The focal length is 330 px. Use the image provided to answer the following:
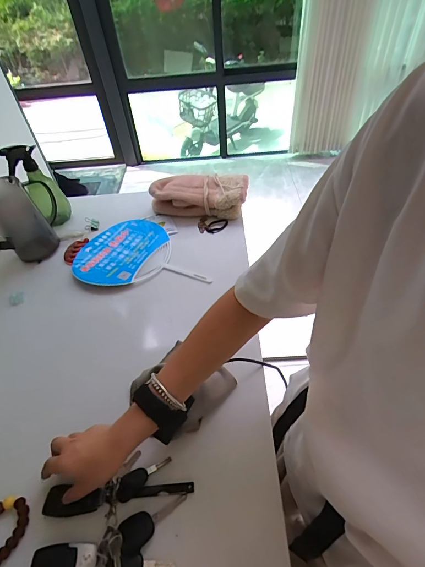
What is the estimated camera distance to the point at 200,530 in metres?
0.403

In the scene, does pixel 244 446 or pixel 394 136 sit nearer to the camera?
pixel 394 136

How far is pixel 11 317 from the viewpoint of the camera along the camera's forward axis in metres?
0.667

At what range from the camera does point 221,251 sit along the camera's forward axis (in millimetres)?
744

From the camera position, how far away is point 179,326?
2.224 ft

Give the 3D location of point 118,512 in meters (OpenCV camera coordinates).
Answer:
(-0.119, 0.288, 0.418)

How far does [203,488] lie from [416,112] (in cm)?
45.5

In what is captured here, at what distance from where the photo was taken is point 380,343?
0.266 m

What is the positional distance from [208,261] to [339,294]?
429 millimetres

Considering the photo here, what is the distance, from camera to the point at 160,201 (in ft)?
2.667

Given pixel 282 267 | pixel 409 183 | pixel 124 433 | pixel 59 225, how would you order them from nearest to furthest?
pixel 409 183 → pixel 282 267 → pixel 124 433 → pixel 59 225

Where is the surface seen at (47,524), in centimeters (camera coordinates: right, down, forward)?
(-20.5, 29.9, 41.3)

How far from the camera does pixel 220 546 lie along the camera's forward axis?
1.292ft

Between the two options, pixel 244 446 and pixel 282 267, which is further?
pixel 244 446

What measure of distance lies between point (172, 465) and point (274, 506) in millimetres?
141

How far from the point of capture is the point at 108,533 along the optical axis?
0.401m

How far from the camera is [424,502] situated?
9.26 inches

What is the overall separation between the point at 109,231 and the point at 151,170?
2.089 m

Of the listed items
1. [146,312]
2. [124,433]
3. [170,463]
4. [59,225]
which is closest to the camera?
[124,433]

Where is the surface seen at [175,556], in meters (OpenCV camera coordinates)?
(-0.043, 0.319, 0.388)

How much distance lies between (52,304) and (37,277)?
0.086 metres

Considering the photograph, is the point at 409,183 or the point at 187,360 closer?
the point at 409,183

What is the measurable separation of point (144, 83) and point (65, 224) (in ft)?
7.187
